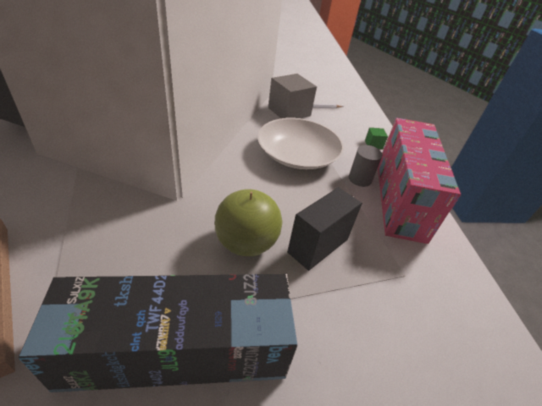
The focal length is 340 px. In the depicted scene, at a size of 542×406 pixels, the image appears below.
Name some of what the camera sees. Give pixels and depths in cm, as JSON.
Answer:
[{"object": "cube", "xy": [291, 96], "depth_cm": 62.2}, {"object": "bowl", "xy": [300, 143], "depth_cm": 59.9}, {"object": "box", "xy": [161, 331], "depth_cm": 26.2}]

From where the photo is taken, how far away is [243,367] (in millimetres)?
285

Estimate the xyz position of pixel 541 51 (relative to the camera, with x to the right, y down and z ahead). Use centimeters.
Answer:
(101.9, -57.2, 128.7)

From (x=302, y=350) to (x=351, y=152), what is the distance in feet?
1.23

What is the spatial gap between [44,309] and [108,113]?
238 mm

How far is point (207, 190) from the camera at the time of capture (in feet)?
1.60

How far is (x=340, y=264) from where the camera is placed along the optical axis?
1.370 feet

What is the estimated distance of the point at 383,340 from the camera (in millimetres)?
353

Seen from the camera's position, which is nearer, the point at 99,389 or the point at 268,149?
the point at 99,389

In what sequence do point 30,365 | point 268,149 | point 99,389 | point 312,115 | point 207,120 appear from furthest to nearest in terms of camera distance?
1. point 312,115
2. point 268,149
3. point 207,120
4. point 99,389
5. point 30,365

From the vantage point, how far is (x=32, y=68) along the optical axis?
15.89 inches

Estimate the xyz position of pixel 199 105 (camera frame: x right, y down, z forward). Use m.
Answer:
(-0.091, -0.125, 0.435)

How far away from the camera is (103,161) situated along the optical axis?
1.533 feet

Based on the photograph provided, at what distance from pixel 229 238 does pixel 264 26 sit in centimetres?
39.3

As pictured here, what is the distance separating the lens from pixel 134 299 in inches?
10.95

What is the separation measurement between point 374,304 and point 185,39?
1.160ft

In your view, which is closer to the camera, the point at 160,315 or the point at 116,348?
the point at 116,348

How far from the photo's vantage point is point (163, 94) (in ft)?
1.19
